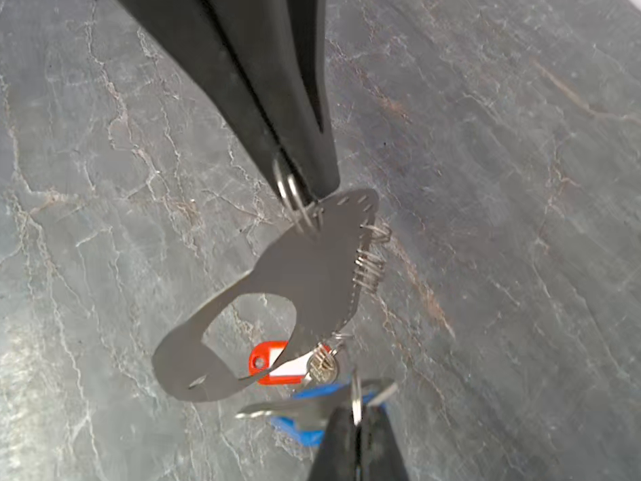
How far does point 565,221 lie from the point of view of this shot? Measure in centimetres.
34.4
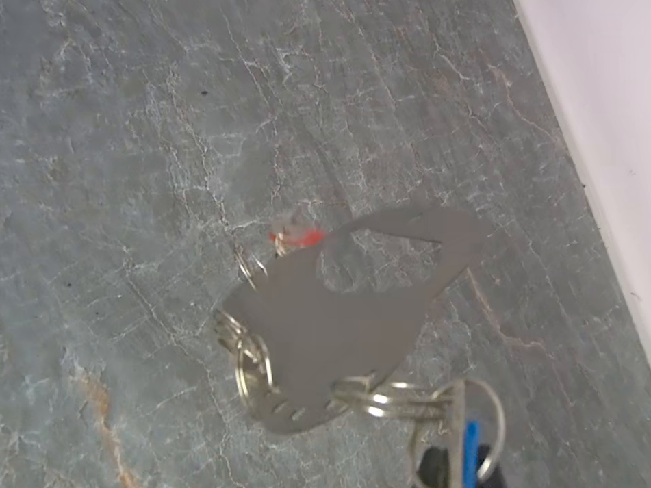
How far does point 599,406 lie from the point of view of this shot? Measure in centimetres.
38.6
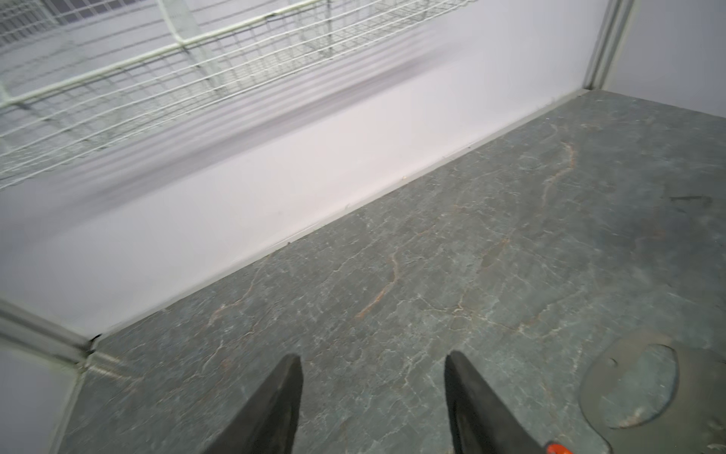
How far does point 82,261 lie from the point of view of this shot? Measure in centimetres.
37.9
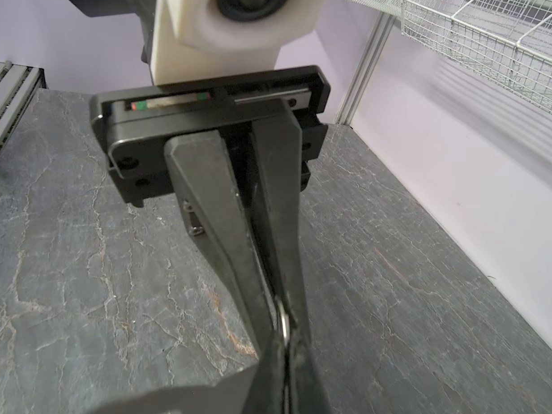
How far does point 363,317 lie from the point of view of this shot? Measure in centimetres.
38.6
